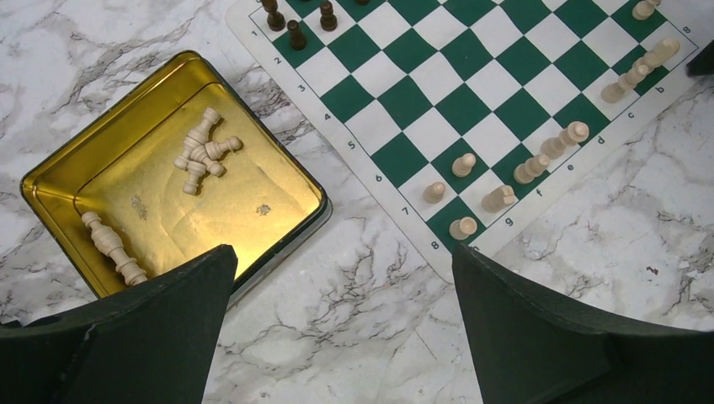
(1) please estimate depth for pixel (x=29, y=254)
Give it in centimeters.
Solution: 31.4 cm
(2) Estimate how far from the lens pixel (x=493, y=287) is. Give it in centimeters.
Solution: 10.5 cm
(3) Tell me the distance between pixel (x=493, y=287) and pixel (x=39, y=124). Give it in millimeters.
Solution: 420 mm
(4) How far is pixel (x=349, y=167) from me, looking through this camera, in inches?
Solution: 12.5 in
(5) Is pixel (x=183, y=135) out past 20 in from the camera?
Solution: no
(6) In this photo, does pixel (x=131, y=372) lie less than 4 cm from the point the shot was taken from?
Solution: no
